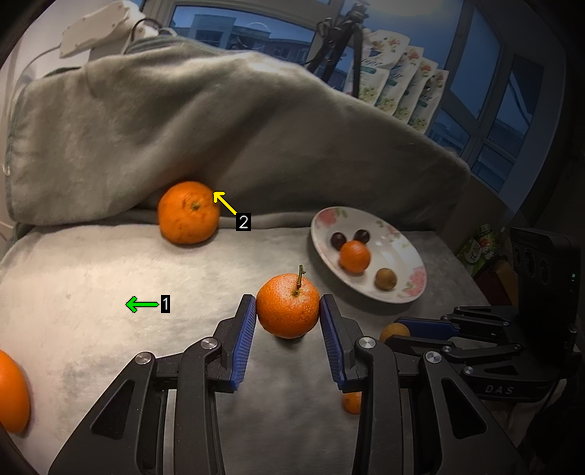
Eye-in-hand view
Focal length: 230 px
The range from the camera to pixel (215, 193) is 26.3 centimeters.
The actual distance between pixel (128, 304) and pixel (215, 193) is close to 16.5 centimeters.
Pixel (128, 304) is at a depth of 15.9 centimeters.
